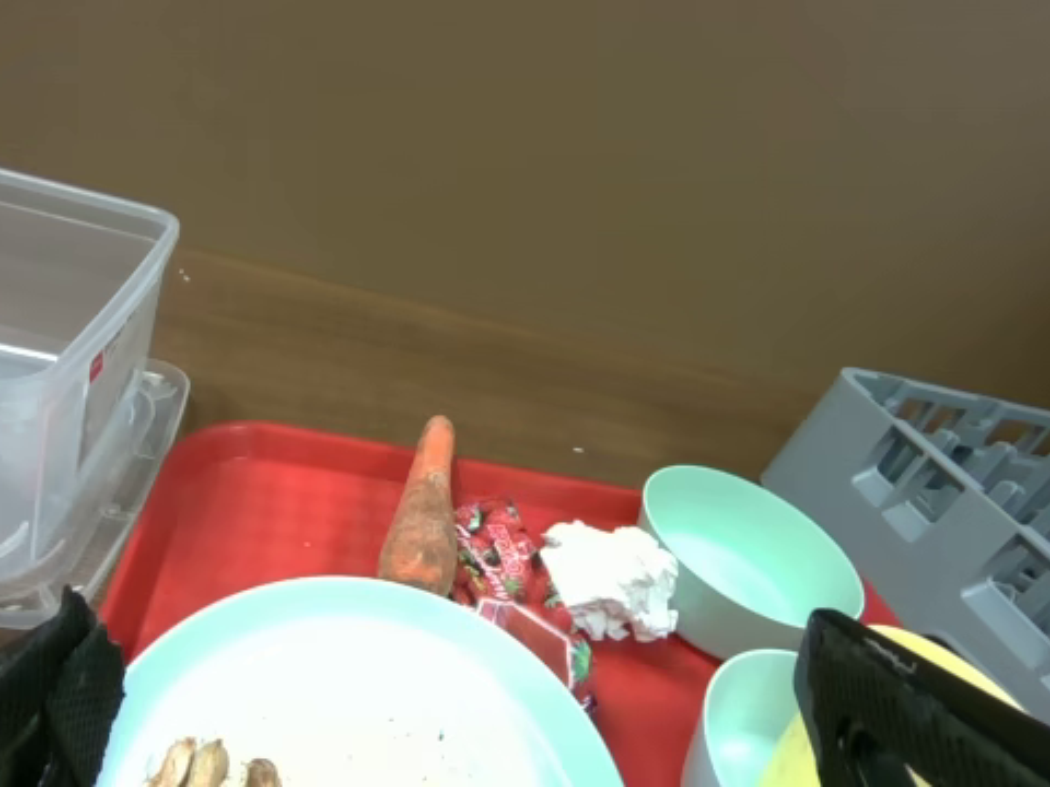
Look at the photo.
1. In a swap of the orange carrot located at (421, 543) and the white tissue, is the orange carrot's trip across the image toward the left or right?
right
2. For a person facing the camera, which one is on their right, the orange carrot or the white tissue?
the orange carrot
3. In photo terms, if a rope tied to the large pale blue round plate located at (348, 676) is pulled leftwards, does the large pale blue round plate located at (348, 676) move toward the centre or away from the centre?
away from the centre
